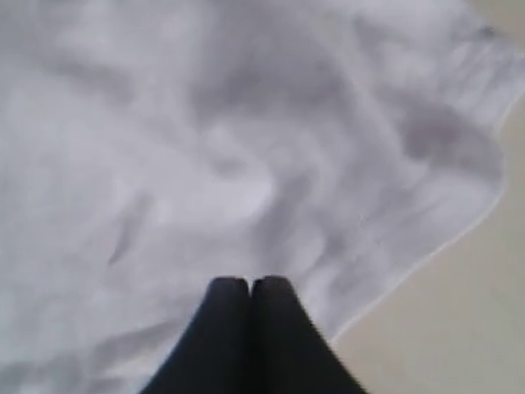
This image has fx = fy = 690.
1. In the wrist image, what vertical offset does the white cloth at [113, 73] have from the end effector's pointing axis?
Target offset 1.9cm up.
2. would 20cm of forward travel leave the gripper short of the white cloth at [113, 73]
no
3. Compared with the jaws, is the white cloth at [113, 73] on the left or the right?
Left.
